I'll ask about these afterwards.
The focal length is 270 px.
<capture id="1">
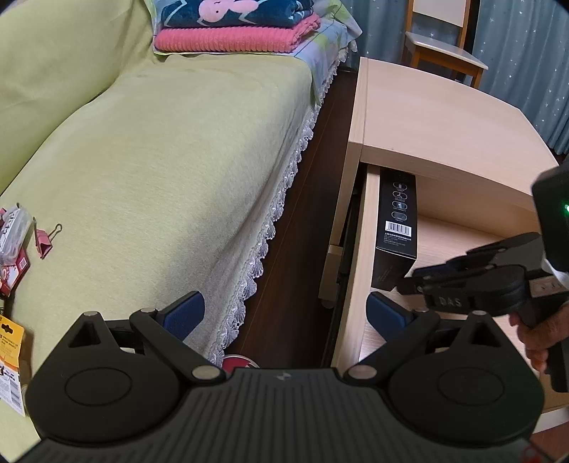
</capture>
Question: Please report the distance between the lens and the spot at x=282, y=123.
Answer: 49.9 centimeters

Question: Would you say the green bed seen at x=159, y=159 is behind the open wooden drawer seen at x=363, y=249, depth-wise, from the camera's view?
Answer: Yes

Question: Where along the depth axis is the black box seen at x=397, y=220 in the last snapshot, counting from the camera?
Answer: 25.7 centimeters

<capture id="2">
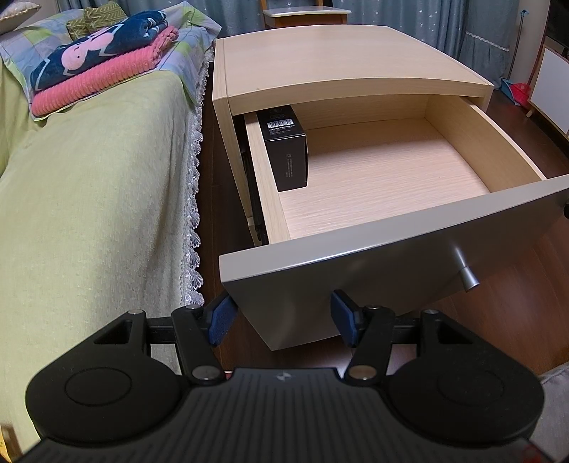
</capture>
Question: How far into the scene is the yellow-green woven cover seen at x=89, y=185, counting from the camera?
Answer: 28.1 centimeters

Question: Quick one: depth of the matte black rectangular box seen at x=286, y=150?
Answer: 27.6 centimeters

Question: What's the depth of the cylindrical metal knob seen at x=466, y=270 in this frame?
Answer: 15.4 centimeters

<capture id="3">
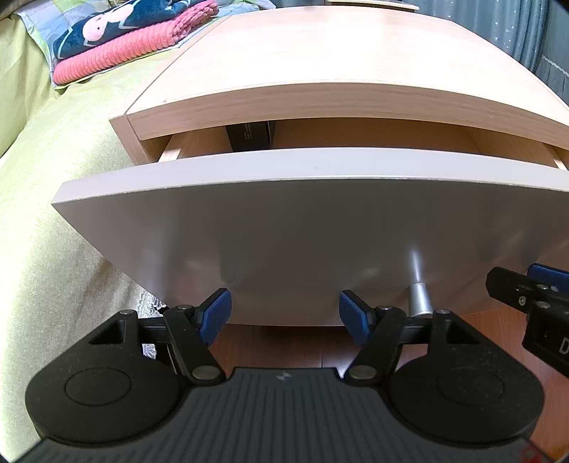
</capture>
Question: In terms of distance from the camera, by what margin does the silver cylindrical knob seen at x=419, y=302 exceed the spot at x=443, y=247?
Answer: 2.6 centimeters

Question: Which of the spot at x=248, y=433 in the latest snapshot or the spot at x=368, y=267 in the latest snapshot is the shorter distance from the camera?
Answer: The spot at x=248, y=433 in the latest snapshot

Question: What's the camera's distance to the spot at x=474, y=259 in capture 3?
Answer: 11.2 centimeters

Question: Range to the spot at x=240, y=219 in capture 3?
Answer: 9.6 centimeters

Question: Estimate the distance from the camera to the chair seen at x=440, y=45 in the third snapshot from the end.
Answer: 89.7 centimeters

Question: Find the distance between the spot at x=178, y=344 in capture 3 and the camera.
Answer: 7.3 centimeters

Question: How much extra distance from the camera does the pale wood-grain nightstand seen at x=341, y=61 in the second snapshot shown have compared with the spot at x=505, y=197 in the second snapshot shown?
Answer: 16.0 centimeters

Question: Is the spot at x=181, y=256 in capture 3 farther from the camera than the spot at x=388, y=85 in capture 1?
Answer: No

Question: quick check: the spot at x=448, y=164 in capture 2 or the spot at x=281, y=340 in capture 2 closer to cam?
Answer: The spot at x=281, y=340 in capture 2

